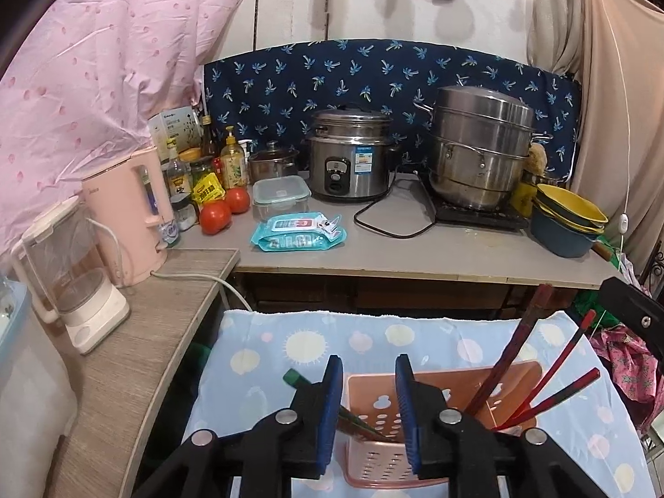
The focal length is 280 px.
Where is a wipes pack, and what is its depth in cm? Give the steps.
Location: (310, 231)
Opposite edges: (253, 232), (345, 230)
Apparent span = sqrt((345 - 253)^2 + (232 - 230)^2) = 92 px
Physical span ≈ 20.0 cm
Depth = focal length * physical span / apparent span = 280 * 20.0 / 92 = 60.9 cm
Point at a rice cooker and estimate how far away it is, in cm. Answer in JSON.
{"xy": [353, 150], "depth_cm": 67.3}
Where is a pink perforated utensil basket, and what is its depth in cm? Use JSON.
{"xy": [376, 465], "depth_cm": 20.7}
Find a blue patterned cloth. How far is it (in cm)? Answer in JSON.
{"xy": [268, 93], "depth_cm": 79.6}
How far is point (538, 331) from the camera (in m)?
0.462
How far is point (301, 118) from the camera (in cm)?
87.3
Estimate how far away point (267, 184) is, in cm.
72.0
